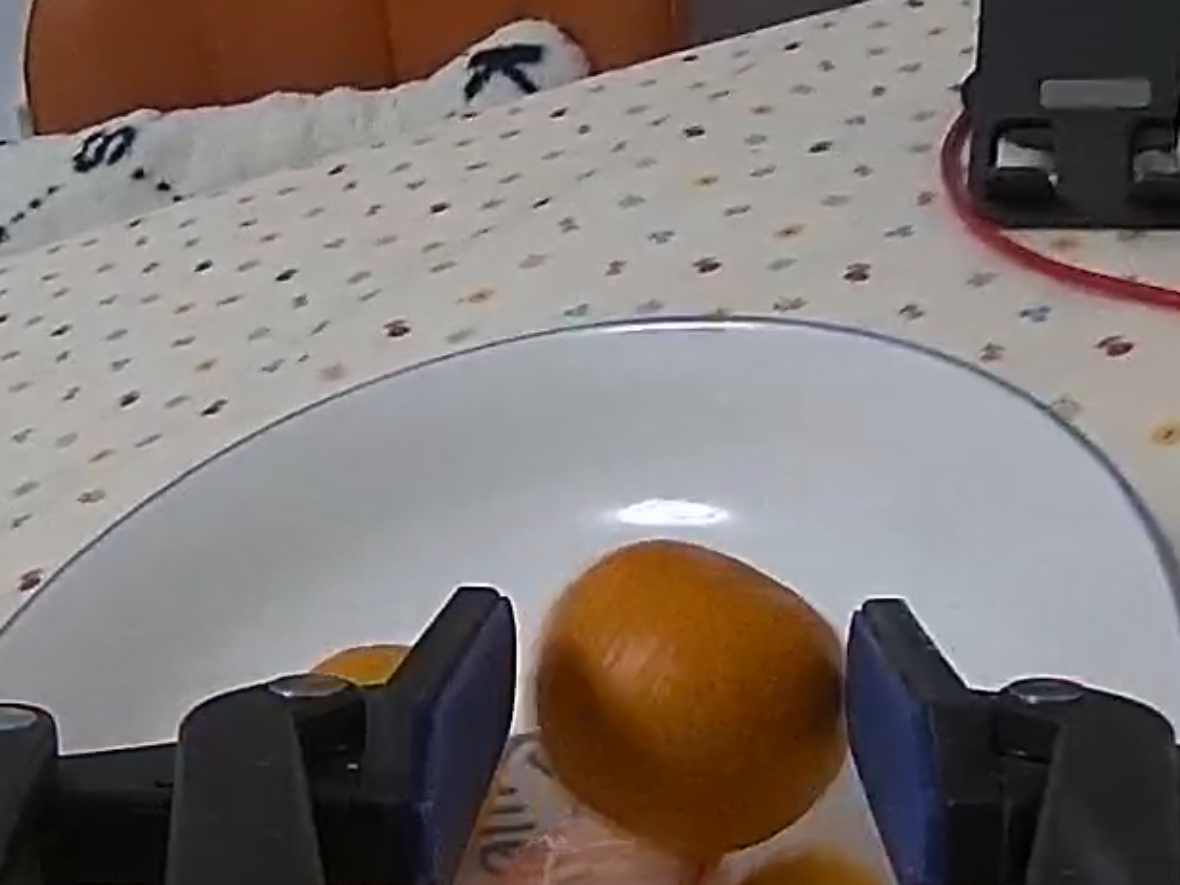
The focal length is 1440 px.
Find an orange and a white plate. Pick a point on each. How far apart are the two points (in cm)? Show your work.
Orange: at (691, 690), depth ≈ 13.0 cm
White plate: at (840, 457), depth ≈ 25.6 cm
Offset across the image ≈ 2.9 cm
Depth offset = 25.6 - 13.0 = 12.6 cm
Distance = √(offset across the image² + depth offset²) = √(2.9² + 12.6²) = 12.9 cm
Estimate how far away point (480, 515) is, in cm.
28.0
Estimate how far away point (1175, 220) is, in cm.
34.7
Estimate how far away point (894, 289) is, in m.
0.355
